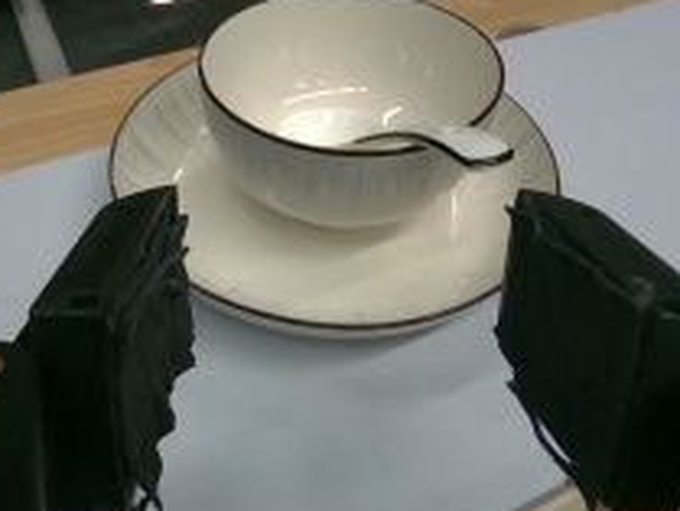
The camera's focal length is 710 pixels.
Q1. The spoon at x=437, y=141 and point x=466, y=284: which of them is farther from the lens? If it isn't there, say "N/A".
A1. It would be point x=466, y=284.

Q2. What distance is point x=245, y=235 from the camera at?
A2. Depth: 11 inches.

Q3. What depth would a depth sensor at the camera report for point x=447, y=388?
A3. Maybe 10 inches.

